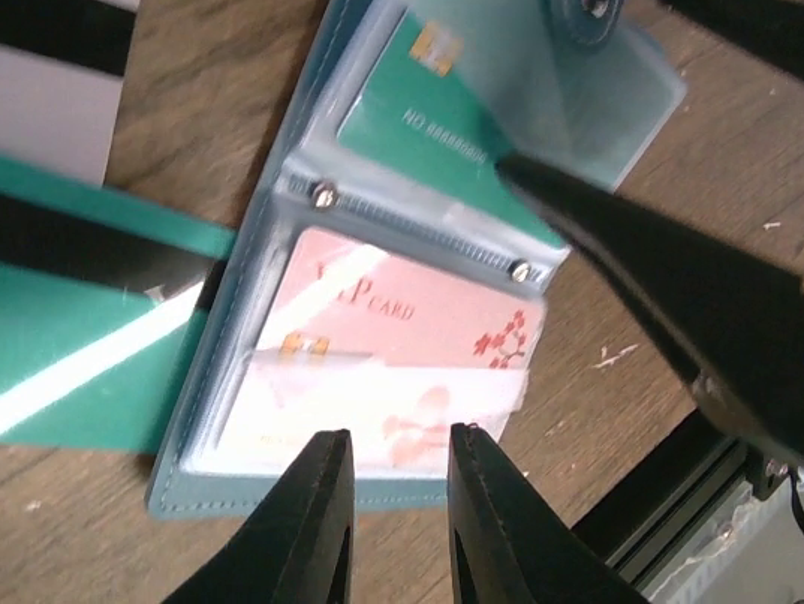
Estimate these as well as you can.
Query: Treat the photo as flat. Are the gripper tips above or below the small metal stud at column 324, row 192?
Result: Below.
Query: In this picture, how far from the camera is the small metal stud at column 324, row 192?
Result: 13.2 cm.
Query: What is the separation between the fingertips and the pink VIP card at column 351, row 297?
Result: 4.7 cm.
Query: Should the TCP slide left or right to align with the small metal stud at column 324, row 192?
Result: Left.
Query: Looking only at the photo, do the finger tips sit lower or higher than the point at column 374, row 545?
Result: Higher.
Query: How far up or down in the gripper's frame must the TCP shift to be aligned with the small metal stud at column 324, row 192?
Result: Up: 2.7 cm.
